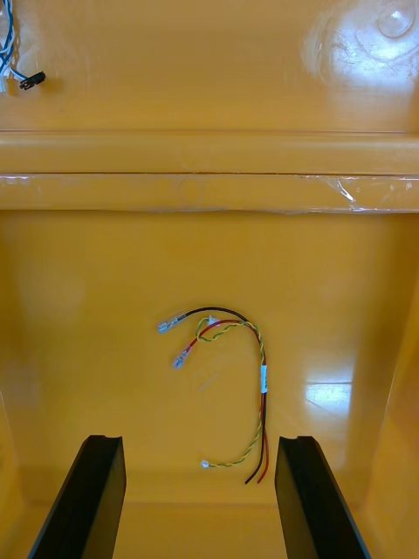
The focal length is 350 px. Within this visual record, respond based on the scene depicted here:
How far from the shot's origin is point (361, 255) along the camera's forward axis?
0.740 feet

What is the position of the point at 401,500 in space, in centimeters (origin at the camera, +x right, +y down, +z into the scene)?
(14.6, 16.2, 24.9)

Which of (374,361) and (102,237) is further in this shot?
(374,361)

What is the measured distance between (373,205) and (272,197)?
0.144ft

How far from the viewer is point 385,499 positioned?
0.270 m

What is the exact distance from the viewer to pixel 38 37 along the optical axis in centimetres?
18.2

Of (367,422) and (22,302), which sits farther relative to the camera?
(367,422)

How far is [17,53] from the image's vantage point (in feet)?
0.606

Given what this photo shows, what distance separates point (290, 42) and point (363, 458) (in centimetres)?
31.2

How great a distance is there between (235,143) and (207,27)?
8.7 centimetres

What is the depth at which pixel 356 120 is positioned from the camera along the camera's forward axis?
0.646 feet

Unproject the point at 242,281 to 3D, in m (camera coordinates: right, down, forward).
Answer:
(0.027, 0.002, 0.232)

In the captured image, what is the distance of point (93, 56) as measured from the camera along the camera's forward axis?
0.608 ft

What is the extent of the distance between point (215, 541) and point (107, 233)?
0.268m

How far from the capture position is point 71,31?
181mm

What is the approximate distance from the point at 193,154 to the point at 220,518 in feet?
1.009

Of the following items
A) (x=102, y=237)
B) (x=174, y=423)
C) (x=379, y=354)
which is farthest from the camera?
(x=174, y=423)

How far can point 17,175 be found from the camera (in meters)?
0.146

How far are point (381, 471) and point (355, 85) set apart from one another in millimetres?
284

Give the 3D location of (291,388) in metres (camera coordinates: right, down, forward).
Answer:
(0.069, 0.083, 0.263)

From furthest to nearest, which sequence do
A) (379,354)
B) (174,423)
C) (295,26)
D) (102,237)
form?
1. (174,423)
2. (379,354)
3. (102,237)
4. (295,26)

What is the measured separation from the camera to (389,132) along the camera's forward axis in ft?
0.653

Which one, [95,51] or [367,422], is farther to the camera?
[367,422]
